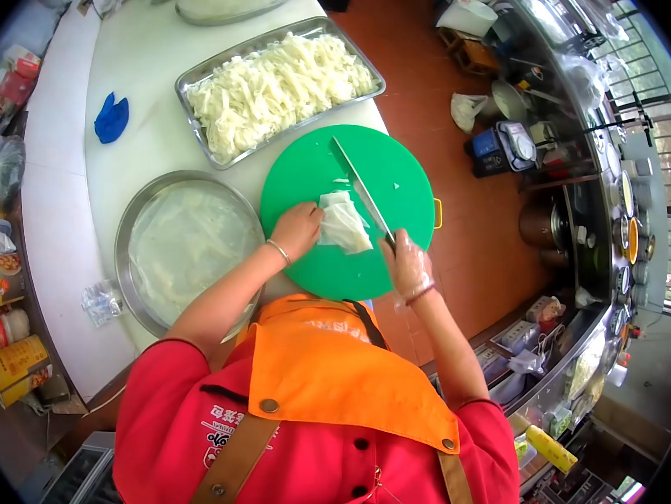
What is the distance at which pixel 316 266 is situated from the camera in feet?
1.899

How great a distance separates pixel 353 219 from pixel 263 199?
0.673 ft

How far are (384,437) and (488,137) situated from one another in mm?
1651

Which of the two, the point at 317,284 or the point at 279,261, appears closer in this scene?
the point at 279,261

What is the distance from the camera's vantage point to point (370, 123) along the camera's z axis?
607mm

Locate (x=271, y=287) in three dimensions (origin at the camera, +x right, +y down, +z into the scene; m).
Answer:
(-0.142, 0.079, 0.555)

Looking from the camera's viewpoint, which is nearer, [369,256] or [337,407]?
[337,407]

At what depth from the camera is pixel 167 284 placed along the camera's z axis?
0.547 meters

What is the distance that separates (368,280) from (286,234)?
0.743 feet

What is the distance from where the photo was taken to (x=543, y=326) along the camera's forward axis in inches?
51.18

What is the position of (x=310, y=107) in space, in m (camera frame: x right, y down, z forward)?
(-0.059, -0.354, 0.559)

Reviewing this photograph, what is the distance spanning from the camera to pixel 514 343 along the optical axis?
4.360 feet

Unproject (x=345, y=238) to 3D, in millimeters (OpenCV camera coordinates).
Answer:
(23, -30, 573)

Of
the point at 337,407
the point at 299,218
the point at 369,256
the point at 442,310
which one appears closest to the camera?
the point at 337,407

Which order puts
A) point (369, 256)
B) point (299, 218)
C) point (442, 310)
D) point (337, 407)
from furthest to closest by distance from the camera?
1. point (369, 256)
2. point (299, 218)
3. point (442, 310)
4. point (337, 407)

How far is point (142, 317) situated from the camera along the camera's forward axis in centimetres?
52.9

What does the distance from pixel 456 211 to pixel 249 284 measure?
1412 mm

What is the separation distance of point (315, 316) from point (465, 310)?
1.414 metres

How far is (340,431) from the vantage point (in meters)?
0.180

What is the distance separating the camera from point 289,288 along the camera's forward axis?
57.5 centimetres

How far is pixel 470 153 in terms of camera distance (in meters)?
1.421

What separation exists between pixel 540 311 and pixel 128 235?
2208mm
